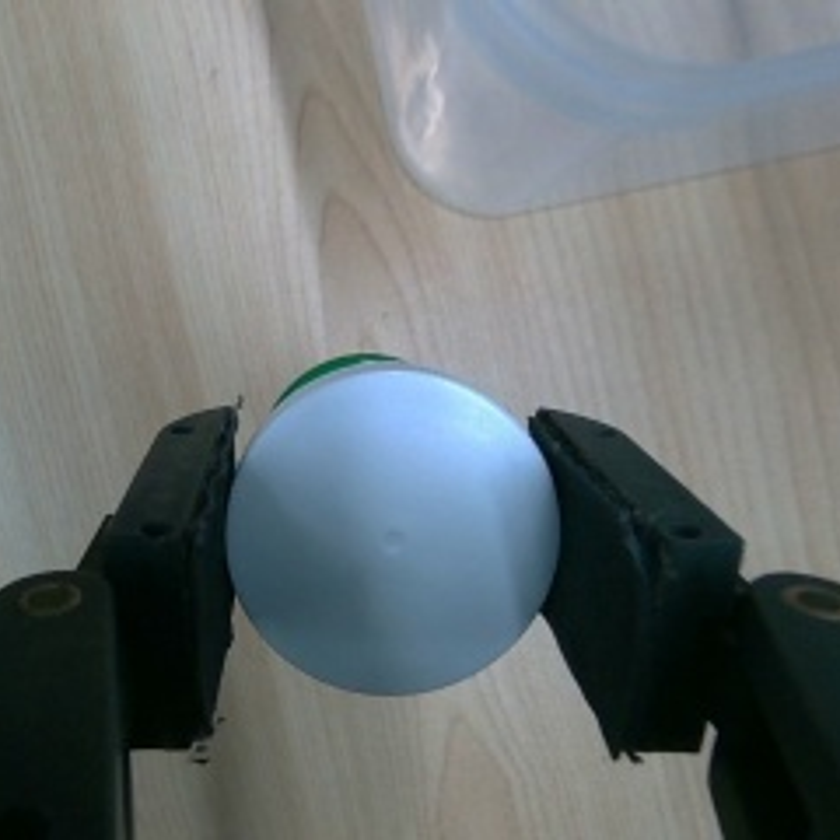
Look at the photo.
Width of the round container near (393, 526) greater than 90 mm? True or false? false
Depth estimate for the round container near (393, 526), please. 8.6 cm
